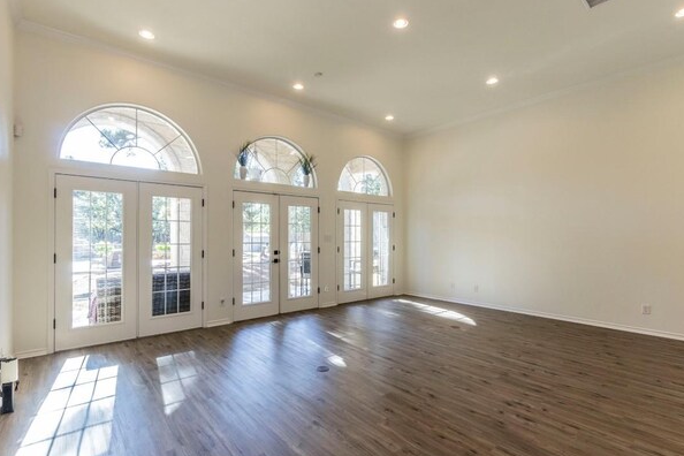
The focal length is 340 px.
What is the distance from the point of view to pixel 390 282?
7.56 metres

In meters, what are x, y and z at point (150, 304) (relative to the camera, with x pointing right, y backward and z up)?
(-2.56, -4.45, -1.02)

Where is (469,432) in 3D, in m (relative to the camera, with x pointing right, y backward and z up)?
(0.88, -2.32, -1.41)

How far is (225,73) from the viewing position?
4.89 meters

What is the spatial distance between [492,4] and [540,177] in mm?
3272

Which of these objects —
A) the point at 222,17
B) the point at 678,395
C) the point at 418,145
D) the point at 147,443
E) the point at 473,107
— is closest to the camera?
the point at 147,443

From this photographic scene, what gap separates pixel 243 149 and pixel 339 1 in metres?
2.68

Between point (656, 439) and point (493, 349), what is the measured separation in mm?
1779

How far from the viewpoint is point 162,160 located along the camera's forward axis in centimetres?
467

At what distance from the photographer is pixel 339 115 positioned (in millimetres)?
6605

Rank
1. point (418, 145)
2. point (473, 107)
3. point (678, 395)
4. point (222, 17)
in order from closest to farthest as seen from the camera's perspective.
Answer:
1. point (678, 395)
2. point (222, 17)
3. point (473, 107)
4. point (418, 145)

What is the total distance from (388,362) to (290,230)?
10.0 ft

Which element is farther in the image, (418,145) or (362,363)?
(418,145)

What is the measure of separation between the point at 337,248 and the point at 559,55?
14.5 feet

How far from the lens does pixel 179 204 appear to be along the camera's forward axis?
15.5 feet

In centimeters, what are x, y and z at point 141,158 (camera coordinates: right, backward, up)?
(-268, -449, 92)

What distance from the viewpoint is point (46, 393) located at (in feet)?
9.39

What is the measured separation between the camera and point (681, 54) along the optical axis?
4421 millimetres

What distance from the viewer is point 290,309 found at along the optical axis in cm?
588

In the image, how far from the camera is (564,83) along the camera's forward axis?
5226 mm

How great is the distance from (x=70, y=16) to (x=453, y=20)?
13.4ft

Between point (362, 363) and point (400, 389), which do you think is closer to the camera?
point (400, 389)

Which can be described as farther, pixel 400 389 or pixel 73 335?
pixel 73 335
